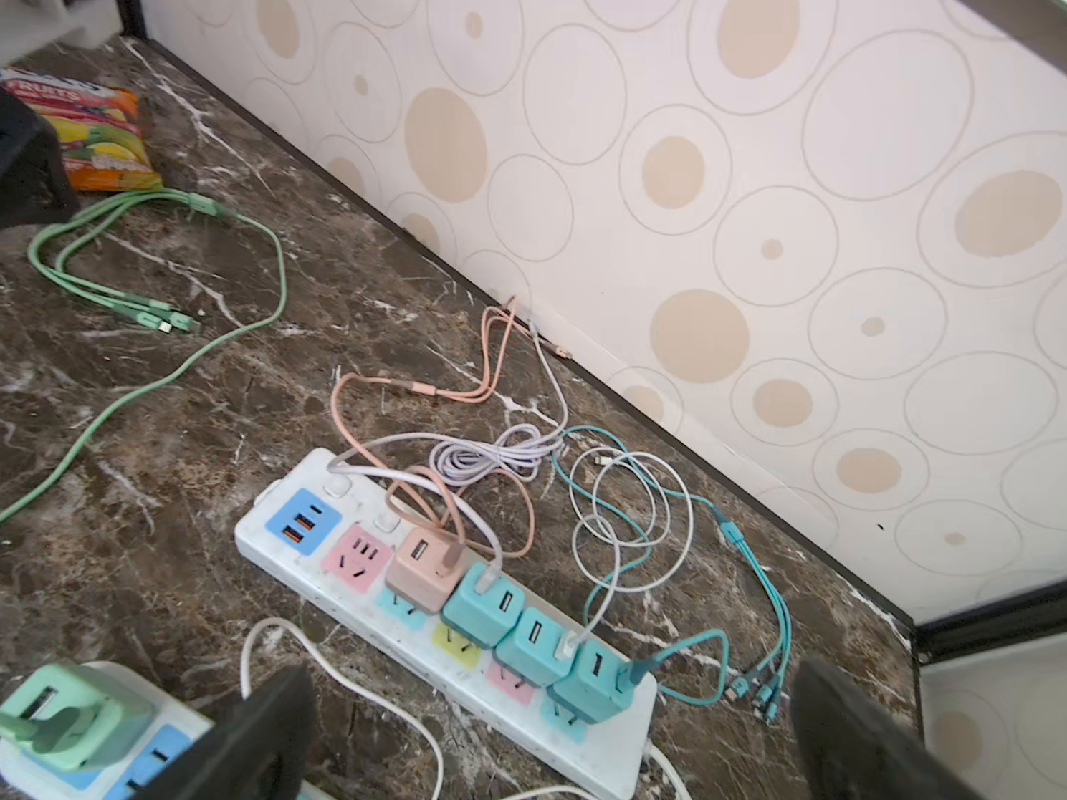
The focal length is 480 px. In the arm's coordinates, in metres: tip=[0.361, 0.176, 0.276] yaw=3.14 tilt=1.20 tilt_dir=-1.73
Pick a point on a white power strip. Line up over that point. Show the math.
White power strip: at (594, 753)
Where the gripper would land: (375, 797)
Error right in the image: about 0.129 m
Error up in the image: about 0.021 m
Image right, in the arm's axes = (cos(yaw), sin(yaw)) = (cos(3.14), sin(3.14)) = (-1.000, 0.002)
Image up, in the arm's axes = (-sin(yaw), cos(yaw)) = (-0.002, -1.000)
Move = error right * image right + error up * image up = 0.129 * (-1.000, 0.002) + 0.021 * (-0.002, -1.000) = (-0.129, -0.021) m
Target = tip + move = (0.361, 0.176) + (-0.129, -0.021) = (0.232, 0.155) m
Distance to move = sqrt((-0.129)^2 + (-0.021)^2) = 0.131 m
Lined up to begin with (within 0.02 m)? 0.131 >= 0.02, so no
